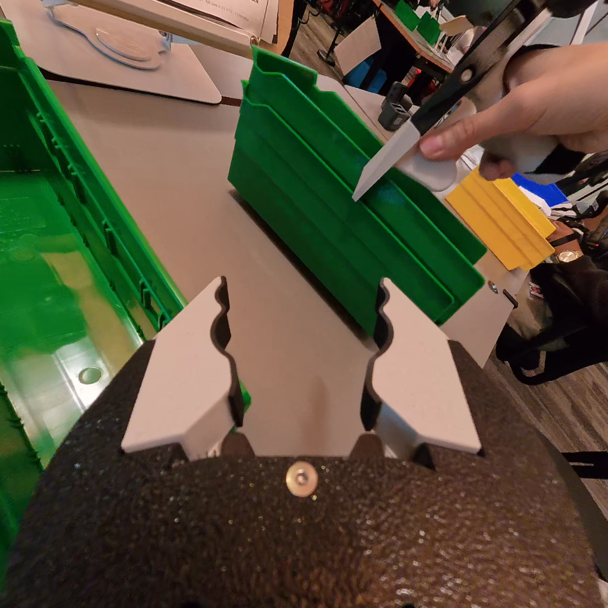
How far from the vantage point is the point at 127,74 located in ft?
1.09

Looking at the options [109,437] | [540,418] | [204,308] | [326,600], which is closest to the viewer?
[326,600]

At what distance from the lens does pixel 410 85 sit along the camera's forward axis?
3.38 metres

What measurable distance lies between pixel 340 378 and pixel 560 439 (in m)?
2.49

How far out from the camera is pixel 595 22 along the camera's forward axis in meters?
3.88

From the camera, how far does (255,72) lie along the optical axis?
8.89 inches

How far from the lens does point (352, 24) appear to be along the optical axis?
3200 mm

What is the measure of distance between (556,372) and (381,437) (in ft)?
4.41

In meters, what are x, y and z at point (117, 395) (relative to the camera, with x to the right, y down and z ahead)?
(-0.051, 0.025, 0.070)

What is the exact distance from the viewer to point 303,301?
0.30m

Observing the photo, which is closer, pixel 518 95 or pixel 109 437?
pixel 109 437

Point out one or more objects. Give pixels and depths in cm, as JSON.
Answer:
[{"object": "green bin", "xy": [49, 263], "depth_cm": 20.0}]

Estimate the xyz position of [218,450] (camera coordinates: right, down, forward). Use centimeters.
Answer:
(-2.4, 4.1, 7.2)

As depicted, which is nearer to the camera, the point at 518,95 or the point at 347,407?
the point at 518,95

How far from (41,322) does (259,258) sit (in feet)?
0.63

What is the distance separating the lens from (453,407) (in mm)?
68

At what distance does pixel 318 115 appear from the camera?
0.22 metres

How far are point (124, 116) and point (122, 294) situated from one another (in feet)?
0.82
